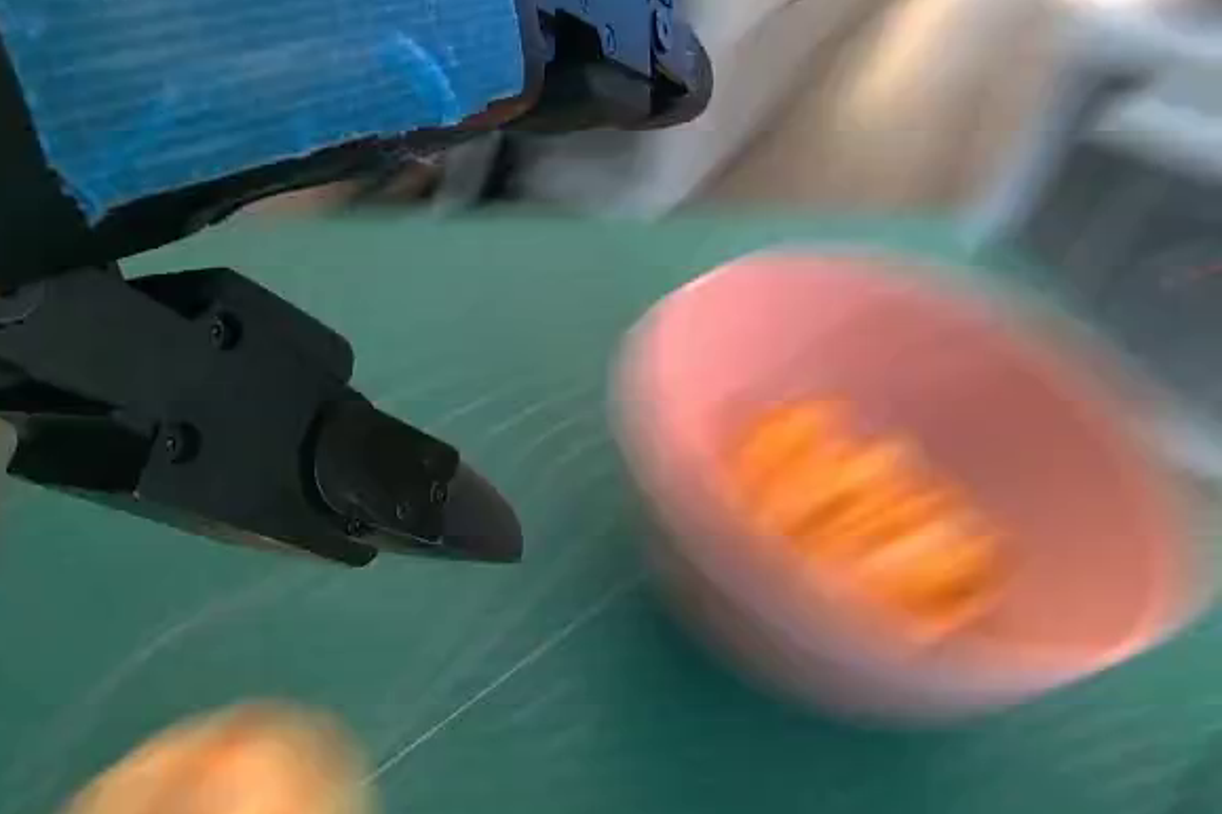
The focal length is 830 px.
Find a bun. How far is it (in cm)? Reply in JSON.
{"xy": [218, 777], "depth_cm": 23.2}
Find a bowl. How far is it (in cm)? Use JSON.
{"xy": [906, 545], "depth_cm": 30.3}
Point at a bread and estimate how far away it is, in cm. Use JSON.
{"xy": [864, 502], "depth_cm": 31.6}
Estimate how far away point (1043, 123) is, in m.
0.99
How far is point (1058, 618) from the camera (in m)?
0.28
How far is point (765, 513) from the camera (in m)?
0.32
